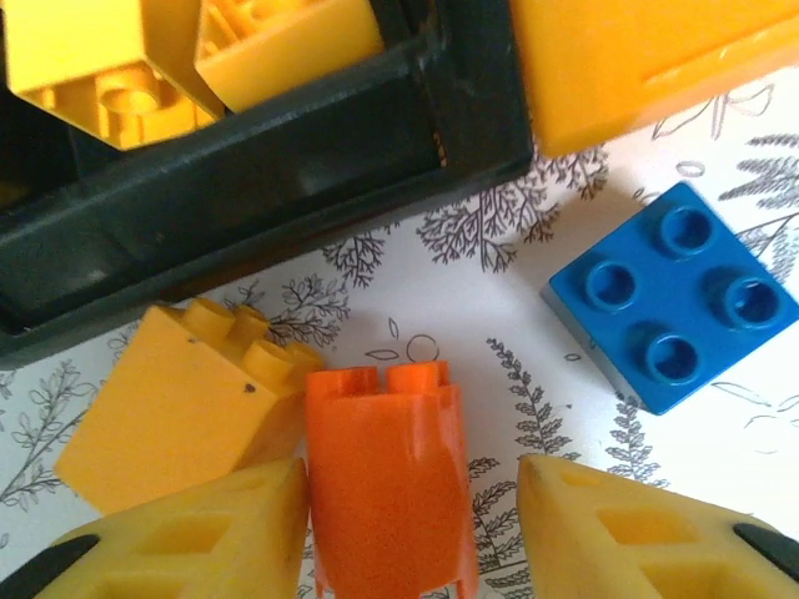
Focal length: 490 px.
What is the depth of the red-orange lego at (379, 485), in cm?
8.6
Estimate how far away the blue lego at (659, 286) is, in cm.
8.5
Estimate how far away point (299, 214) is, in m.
0.088
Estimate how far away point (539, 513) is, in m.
0.079
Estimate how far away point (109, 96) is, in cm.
11.3
